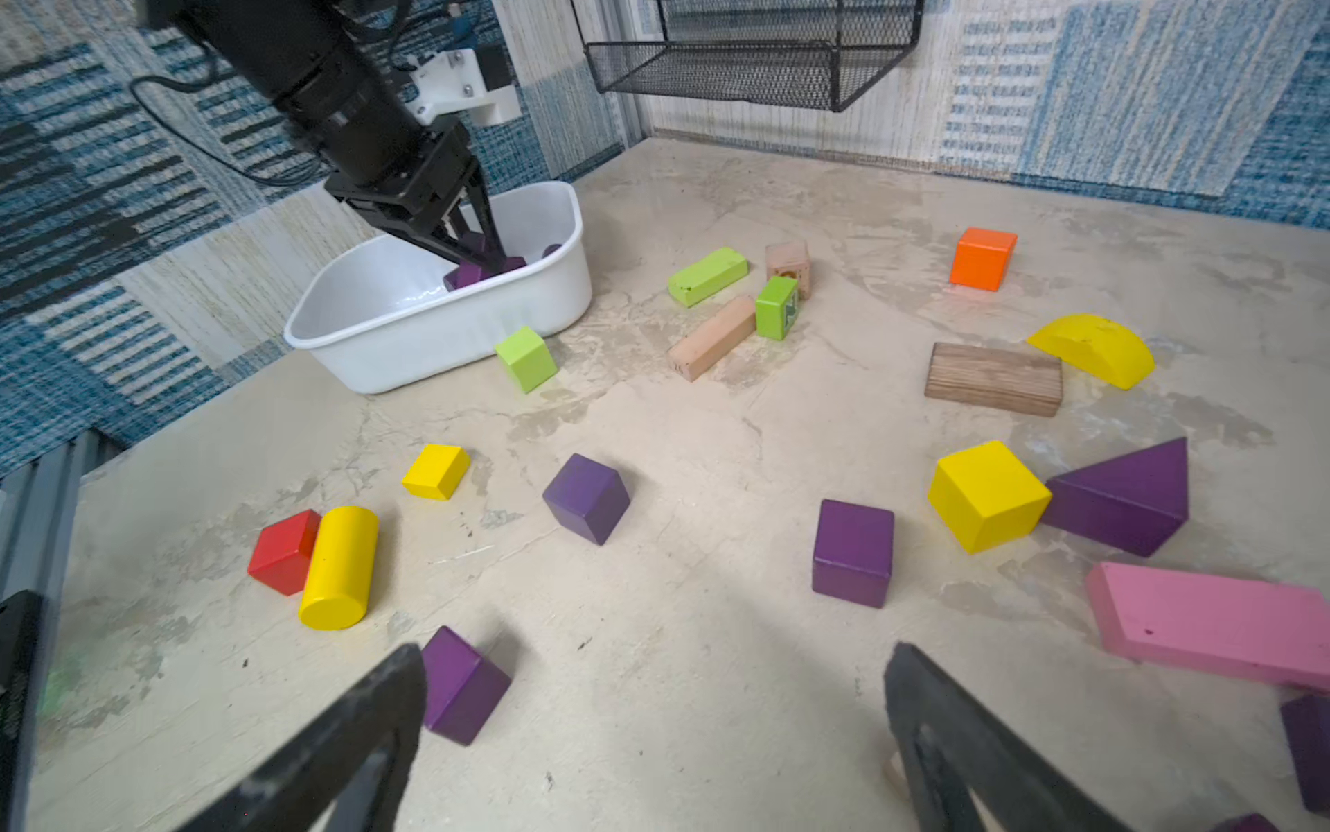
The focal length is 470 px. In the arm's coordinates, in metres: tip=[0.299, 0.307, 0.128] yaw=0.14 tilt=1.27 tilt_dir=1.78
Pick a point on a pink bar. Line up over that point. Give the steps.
Pink bar: at (1198, 622)
Where the gripper would land: (726, 794)
Error right in the image ≈ 0.172 m
Error up in the image ≈ 0.039 m
Image right, in the arm's axes = (cos(yaw), sin(yaw)) = (cos(0.14), sin(0.14)) = (0.990, 0.140)
Image up, in the arm's axes = (-sin(yaw), cos(yaw)) = (-0.140, 0.990)
Move = error right × image right + error up × image up = 0.172 × (0.990, 0.140) + 0.039 × (-0.140, 0.990) = (0.165, 0.063) m
New position = tip + move = (0.299, 0.307) + (0.165, 0.063) = (0.464, 0.370) m
Distance to move = √(0.165² + 0.063²) = 0.177 m
Lined up to begin with (within 0.02 m)? 0.177 ≥ 0.02, so no
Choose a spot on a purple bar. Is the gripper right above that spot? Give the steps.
Purple bar: at (856, 530)
Where the gripper would land: (726, 794)
Error right in the image ≈ 0.066 m
Error up in the image ≈ 0.077 m
Image right, in the arm's axes = (cos(yaw), sin(yaw)) = (cos(0.14), sin(0.14)) = (0.990, 0.140)
Image up, in the arm's axes = (-sin(yaw), cos(yaw)) = (-0.140, 0.990)
Move = error right × image right + error up × image up = 0.066 × (0.990, 0.140) + 0.077 × (-0.140, 0.990) = (0.055, 0.085) m
New position = tip + move = (0.299, 0.307) + (0.055, 0.085) = (0.354, 0.392) m
Distance to move = √(0.055² + 0.085²) = 0.101 m
Lined up (within 0.02 m)? 0.101 ≥ 0.02, so no
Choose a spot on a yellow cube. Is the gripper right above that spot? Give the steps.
Yellow cube: at (986, 495)
Where the gripper would land: (726, 794)
Error right in the image ≈ 0.120 m
Error up in the image ≈ 0.086 m
Image right, in the arm's axes = (cos(yaw), sin(yaw)) = (cos(0.14), sin(0.14)) = (0.990, 0.140)
Image up, in the arm's axes = (-sin(yaw), cos(yaw)) = (-0.140, 0.990)
Move = error right × image right + error up × image up = 0.120 × (0.990, 0.140) + 0.086 × (-0.140, 0.990) = (0.107, 0.102) m
New position = tip + move = (0.299, 0.307) + (0.107, 0.102) = (0.406, 0.409) m
Distance to move = √(0.107² + 0.102²) = 0.148 m
Lined up (within 0.02 m)? 0.148 ≥ 0.02, so no
